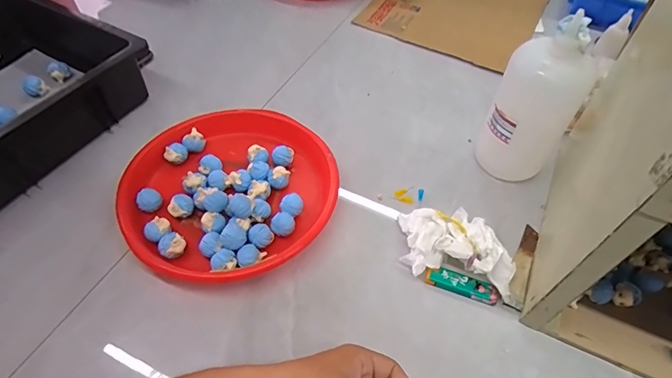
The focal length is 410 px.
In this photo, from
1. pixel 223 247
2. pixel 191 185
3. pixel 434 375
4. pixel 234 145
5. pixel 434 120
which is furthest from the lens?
pixel 434 120

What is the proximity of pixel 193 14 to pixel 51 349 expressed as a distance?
2.027ft

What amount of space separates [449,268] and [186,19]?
2.175 feet

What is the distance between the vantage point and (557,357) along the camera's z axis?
410 mm

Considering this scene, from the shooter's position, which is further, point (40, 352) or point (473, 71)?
point (473, 71)

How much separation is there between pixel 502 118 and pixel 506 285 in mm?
195

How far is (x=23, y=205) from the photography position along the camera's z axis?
0.50 meters

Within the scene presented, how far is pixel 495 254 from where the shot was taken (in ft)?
1.50

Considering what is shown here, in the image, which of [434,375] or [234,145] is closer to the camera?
[434,375]

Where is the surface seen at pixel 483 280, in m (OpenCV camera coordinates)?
(0.162, 0.101, 0.451)

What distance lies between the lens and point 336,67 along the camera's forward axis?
688 millimetres

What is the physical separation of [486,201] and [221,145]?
35.8cm

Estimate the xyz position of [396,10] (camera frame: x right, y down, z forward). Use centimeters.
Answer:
(11.9, -34.8, 80.6)

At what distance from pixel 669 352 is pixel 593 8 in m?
0.64

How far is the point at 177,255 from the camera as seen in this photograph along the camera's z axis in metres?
0.47

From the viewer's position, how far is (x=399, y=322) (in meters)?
0.43

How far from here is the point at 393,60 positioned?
2.335 feet

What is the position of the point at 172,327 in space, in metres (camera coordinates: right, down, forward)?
(-0.164, 0.140, 0.422)

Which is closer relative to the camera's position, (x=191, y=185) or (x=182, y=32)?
(x=191, y=185)

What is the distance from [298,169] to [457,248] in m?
0.23

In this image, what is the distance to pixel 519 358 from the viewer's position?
412mm

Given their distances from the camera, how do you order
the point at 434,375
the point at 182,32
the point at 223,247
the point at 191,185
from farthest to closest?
the point at 182,32, the point at 191,185, the point at 223,247, the point at 434,375

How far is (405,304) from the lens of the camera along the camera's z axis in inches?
17.40
